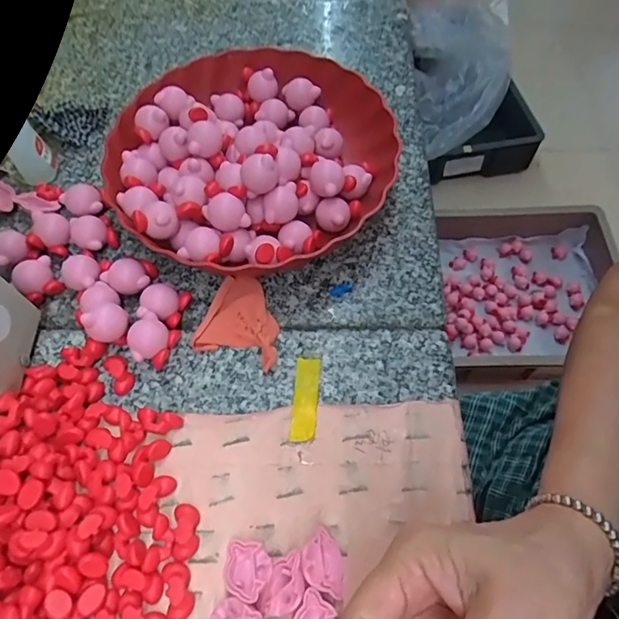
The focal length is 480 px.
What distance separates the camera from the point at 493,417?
0.423 m

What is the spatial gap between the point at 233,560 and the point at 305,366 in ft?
0.440

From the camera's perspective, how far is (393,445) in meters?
0.321

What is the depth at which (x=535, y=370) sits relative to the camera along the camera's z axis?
103.1 cm

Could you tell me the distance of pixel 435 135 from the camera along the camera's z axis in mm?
1335

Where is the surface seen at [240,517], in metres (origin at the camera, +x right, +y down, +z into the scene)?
(-0.044, 0.132, 0.303)

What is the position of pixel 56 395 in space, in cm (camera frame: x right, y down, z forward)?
(-17.7, 6.0, 33.5)

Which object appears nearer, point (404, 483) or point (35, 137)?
point (404, 483)

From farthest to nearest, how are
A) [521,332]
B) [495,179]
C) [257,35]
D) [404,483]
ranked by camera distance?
1. [495,179]
2. [521,332]
3. [257,35]
4. [404,483]

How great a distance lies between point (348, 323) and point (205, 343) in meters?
0.112

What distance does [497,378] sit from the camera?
1051 mm

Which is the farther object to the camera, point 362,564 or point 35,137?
point 35,137

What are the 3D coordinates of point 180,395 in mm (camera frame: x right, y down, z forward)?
(-94, 63, 349)

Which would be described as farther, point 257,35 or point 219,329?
point 257,35

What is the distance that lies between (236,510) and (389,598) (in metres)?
0.121

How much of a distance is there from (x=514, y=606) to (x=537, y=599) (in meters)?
0.010

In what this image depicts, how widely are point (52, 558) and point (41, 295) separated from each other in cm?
20.6

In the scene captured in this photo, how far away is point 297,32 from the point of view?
57.2 centimetres

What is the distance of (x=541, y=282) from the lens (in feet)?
4.011

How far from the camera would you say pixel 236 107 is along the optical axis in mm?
470

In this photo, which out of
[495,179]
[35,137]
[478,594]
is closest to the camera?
[478,594]

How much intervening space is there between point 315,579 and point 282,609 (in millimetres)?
24

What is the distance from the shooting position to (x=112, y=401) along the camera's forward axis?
1.146ft
